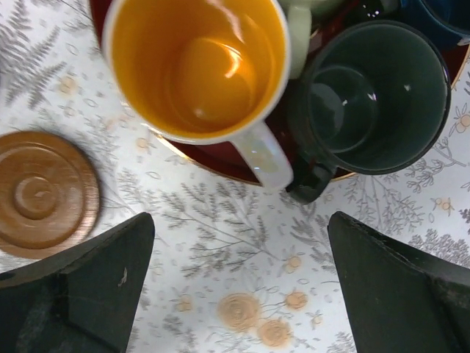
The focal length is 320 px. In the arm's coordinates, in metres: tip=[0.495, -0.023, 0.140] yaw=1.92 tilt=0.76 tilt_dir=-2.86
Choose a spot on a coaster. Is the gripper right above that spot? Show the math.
Coaster: pixel (32, 185)
Spot straight below the gripper: (233, 182)
Offset right in the picture: about -0.170 m
Offset up in the picture: about 0.000 m
Picture right, in the arm's axes = (cos(yaw), sin(yaw)) = (cos(1.92), sin(1.92)) = (-0.342, 0.940)
Picture up, in the arm's axes = (-sin(yaw), cos(yaw)) = (-0.940, -0.342)
Move = offset right * picture right + offset up * picture up = -0.170 * (-0.342, 0.940) + 0.000 * (-0.940, -0.342) = (0.058, -0.160) m
Target = tip + move = (0.495, -0.023) + (0.058, -0.160) = (0.553, -0.183) m
Length of the move = sqrt(0.058^2 + (-0.160)^2) = 0.170 m
Lined up (within 0.02 m)? 0.170 >= 0.02, so no
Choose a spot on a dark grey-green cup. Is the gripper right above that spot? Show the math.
Dark grey-green cup: pixel (368, 109)
Spot straight below the gripper: (233, 182)
Offset right in the picture: about 0.115 m
Offset up in the picture: about 0.064 m
Picture right, in the arm's axes = (cos(yaw), sin(yaw)) = (cos(1.92), sin(1.92)) = (-0.342, 0.940)
Picture up, in the arm's axes = (-sin(yaw), cos(yaw)) = (-0.940, -0.342)
Move = offset right * picture right + offset up * picture up = 0.115 * (-0.342, 0.940) + 0.064 * (-0.940, -0.342) = (-0.099, 0.086) m
Target = tip + move = (0.495, -0.023) + (-0.099, 0.086) = (0.396, 0.063) m
Length of the move = sqrt((-0.099)^2 + 0.086^2) = 0.131 m
Lined up (within 0.02 m)? 0.131 >= 0.02, so no
